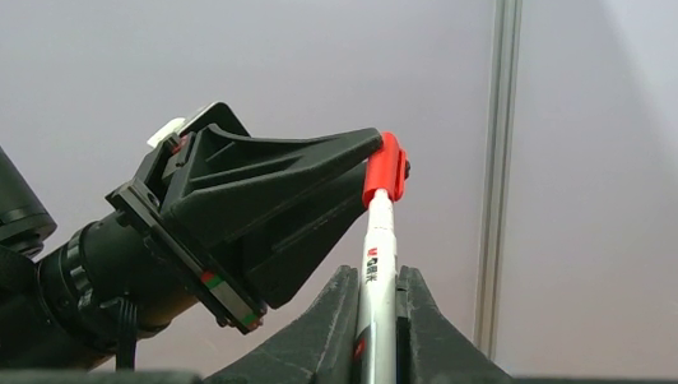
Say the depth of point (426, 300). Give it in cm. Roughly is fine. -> 12
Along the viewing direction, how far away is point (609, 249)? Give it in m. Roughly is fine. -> 0.77
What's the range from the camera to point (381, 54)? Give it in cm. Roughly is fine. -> 81
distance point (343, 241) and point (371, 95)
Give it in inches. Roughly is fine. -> 9
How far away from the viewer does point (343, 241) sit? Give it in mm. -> 794
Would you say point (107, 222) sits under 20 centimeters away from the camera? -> nope
